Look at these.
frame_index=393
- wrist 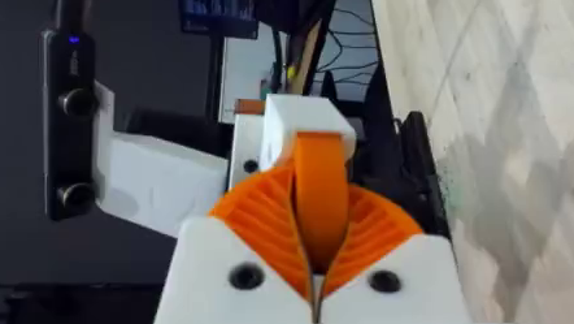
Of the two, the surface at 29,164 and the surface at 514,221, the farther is the surface at 29,164.
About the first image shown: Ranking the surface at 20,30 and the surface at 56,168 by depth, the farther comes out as the surface at 20,30.
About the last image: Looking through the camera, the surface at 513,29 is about 327mm away.
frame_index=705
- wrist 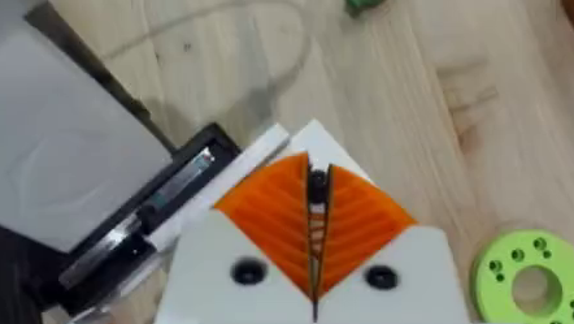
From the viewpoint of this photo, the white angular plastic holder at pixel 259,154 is 207mm away.
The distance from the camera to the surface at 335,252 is 151mm.
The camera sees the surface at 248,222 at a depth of 163mm.
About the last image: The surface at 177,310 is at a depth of 124mm.
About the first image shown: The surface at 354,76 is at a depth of 2733mm.
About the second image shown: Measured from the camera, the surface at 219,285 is 133mm away.
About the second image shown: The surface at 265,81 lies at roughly 402mm from the camera.
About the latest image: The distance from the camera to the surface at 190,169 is 196mm.
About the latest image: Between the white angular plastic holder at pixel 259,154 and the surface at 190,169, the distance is 30mm.
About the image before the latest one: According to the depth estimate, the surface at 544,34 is 295mm from the camera.
